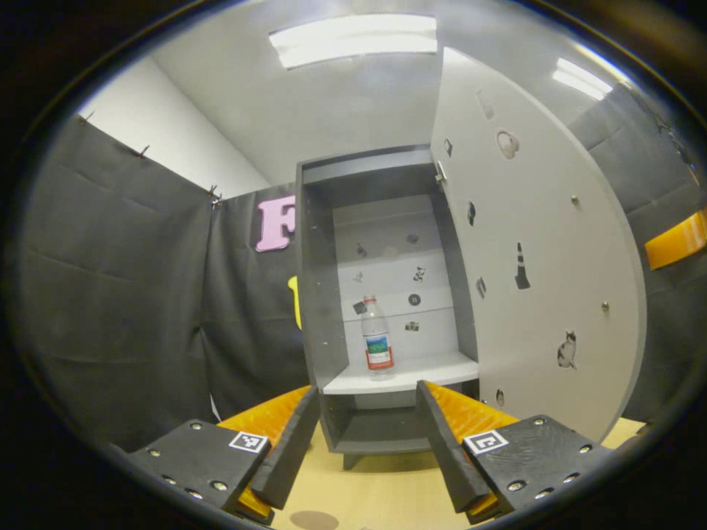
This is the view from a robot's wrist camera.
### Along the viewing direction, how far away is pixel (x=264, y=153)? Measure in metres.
About 2.467 metres.

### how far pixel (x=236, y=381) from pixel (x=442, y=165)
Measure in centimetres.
About 128.2 centimetres.

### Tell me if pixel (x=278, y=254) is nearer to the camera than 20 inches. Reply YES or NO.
NO.

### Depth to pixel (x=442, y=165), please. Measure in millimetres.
About 498 millimetres.

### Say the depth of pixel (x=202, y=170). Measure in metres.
About 1.664 metres.

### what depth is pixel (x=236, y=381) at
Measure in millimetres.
About 920 millimetres.

